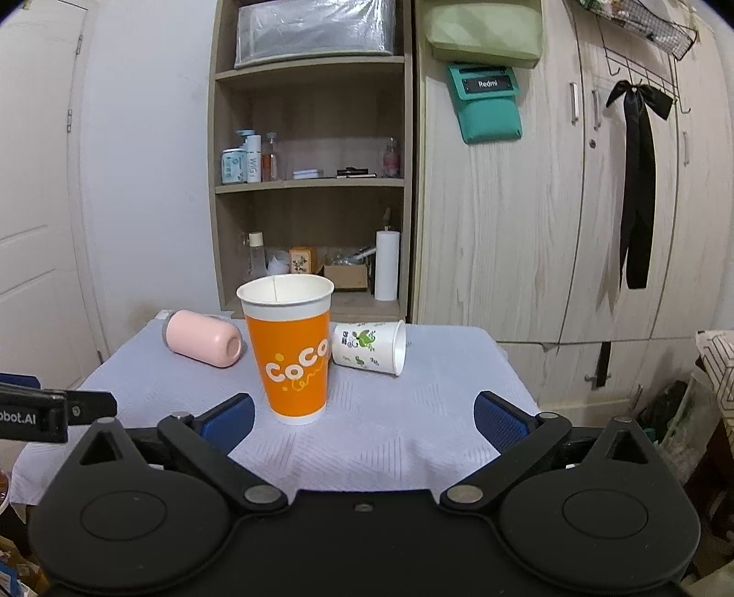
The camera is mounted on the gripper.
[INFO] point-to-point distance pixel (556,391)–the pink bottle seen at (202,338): 35.1 inches.
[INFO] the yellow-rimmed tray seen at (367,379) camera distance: Yellow-rimmed tray not found.
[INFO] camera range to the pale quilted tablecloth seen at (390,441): 12.2 inches.
